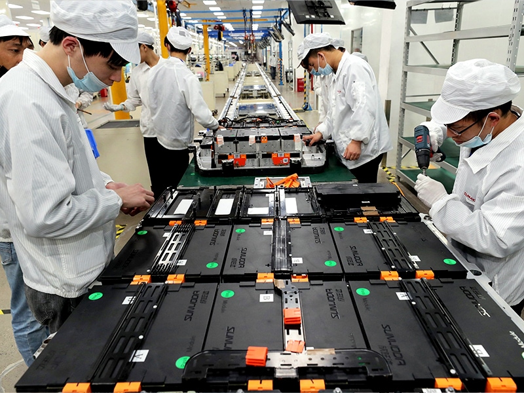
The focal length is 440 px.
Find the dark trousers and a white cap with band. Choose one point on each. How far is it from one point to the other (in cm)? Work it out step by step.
Dark trousers: pixel (50, 307), depth ≈ 140.9 cm
White cap with band: pixel (474, 90), depth ≈ 145.5 cm
Gap in the image plane ≈ 153.2 cm
Depth gap = 145.5 - 140.9 = 4.6 cm
Total distance = √(gap in the image plane² + depth gap²) = √(153.2² + 4.6²) = 153.3 cm
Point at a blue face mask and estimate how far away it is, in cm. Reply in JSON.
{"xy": [88, 79], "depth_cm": 131.9}
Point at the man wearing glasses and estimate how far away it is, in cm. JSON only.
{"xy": [492, 177], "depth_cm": 150.6}
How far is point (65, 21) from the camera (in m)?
1.21
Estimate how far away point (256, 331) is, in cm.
118.9
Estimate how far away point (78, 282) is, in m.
1.36
